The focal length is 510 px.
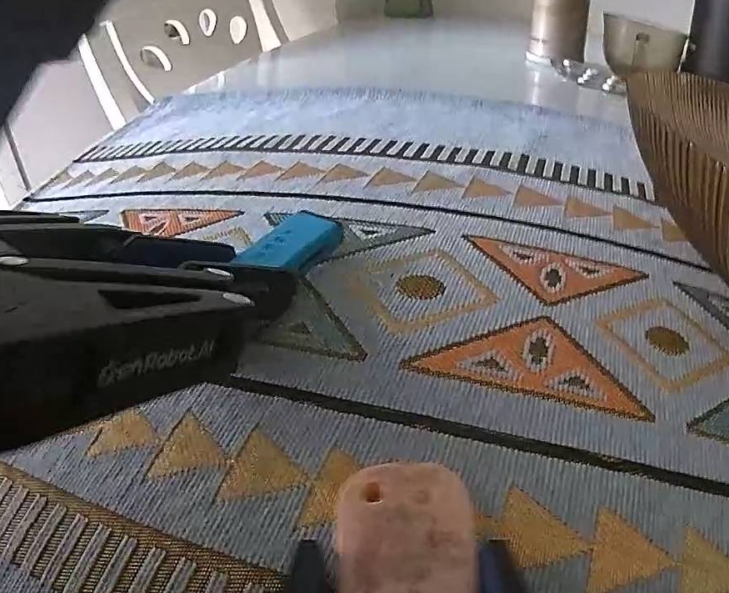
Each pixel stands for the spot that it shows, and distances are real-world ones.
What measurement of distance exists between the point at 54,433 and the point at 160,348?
2.4 cm

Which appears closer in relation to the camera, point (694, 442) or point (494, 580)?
point (494, 580)

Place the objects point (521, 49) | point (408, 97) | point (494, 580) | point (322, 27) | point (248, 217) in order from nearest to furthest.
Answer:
point (494, 580) < point (248, 217) < point (408, 97) < point (521, 49) < point (322, 27)

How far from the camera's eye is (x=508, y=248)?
0.221 metres

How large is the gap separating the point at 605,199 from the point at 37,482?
29.5 centimetres

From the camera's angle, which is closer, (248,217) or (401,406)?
(401,406)

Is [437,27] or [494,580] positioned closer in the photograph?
[494,580]

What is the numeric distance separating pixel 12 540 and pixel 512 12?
3.355ft

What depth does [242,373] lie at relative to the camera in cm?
17.1

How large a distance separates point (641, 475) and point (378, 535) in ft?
0.268

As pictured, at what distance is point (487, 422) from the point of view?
0.148m

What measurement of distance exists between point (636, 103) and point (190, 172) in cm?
25.8

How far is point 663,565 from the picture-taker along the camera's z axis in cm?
10.5

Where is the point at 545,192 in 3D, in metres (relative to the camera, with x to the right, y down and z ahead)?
(0.096, -0.060, 0.266)

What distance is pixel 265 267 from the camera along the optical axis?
0.566 ft

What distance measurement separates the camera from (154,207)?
0.282 meters

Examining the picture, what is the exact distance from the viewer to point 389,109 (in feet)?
1.245

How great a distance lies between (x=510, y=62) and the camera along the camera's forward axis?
0.534 m

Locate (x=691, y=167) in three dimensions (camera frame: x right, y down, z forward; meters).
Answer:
(0.111, -0.052, 0.151)

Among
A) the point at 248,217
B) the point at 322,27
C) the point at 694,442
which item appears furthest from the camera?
the point at 322,27

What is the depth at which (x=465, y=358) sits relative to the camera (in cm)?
16.9

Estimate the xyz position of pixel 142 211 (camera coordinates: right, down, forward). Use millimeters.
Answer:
(-129, -55, 280)

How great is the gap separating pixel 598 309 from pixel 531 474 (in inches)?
3.37
